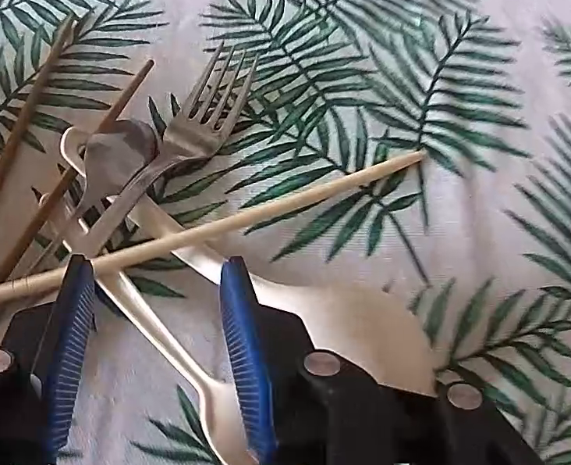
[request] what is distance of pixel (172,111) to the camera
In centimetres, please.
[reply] 20.7 centimetres
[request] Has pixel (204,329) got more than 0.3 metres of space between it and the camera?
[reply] nope
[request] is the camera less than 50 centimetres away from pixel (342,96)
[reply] yep
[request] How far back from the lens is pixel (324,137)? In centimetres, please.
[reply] 20.6 centimetres
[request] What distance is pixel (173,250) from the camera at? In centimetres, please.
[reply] 16.8 centimetres
